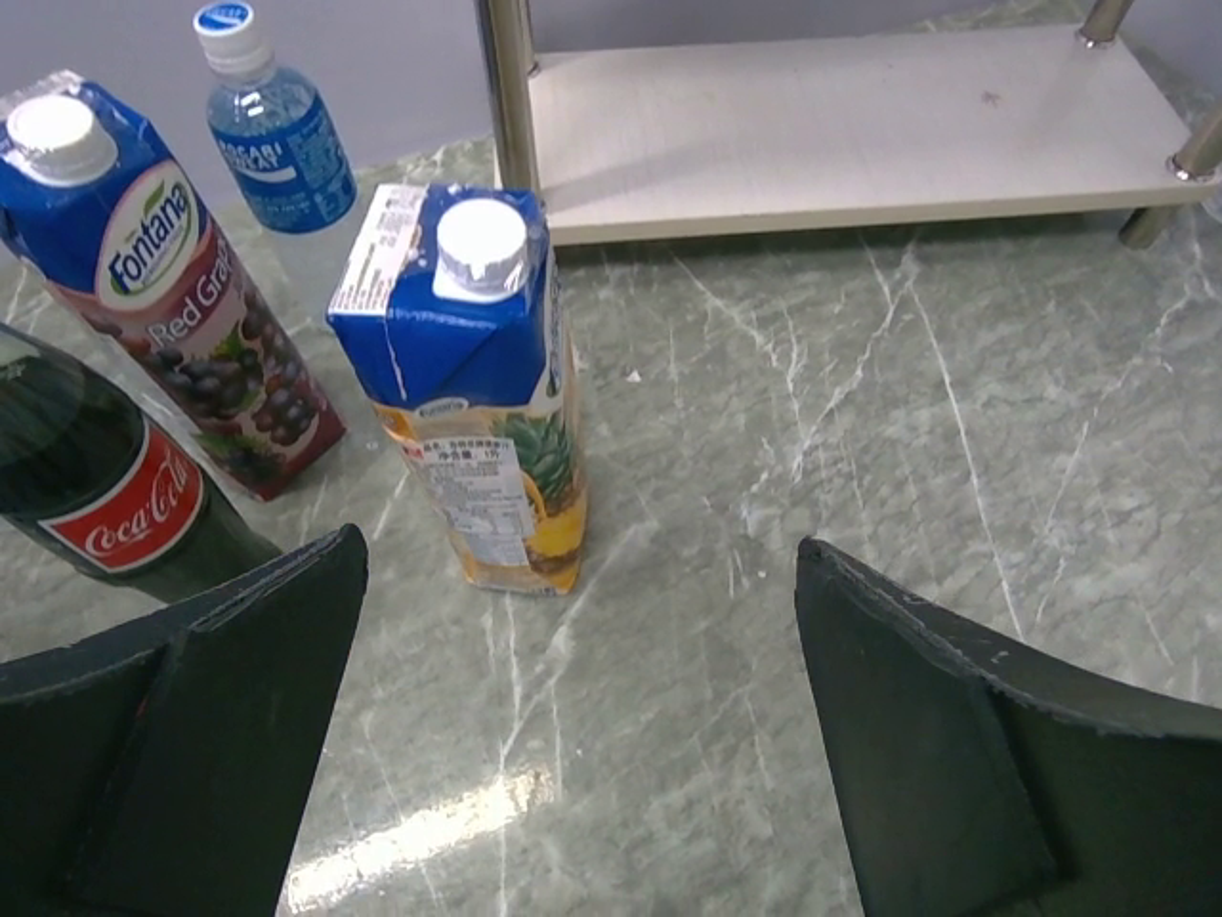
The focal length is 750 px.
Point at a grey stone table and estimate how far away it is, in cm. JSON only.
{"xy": [955, 478], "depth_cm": 46.4}
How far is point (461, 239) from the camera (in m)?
0.240
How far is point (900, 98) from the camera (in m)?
0.557
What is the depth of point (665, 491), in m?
0.462
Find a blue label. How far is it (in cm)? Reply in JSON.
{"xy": [277, 134], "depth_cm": 39.4}
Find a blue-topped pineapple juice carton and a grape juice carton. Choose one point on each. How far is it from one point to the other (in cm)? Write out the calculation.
Blue-topped pineapple juice carton: at (478, 383), depth ≈ 26.1 cm
Grape juice carton: at (172, 287), depth ≈ 32.8 cm
Offset in the image plane ≈ 15.6 cm
Depth offset = 32.8 - 26.1 = 6.7 cm
Straight-line distance = √(offset in the image plane² + depth offset²) = √(15.6² + 6.7²) = 17.0 cm
